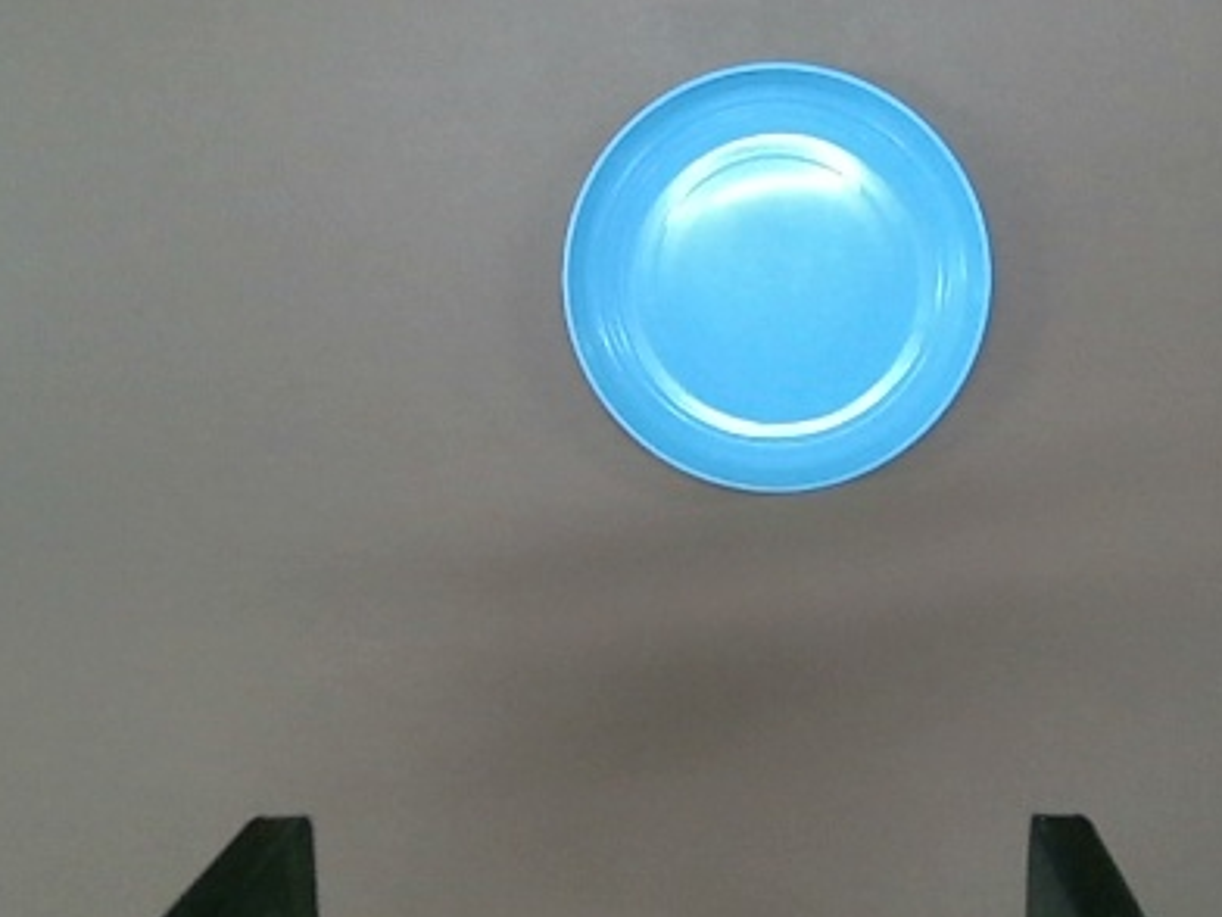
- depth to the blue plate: 22.6 inches
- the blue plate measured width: 7.7 inches
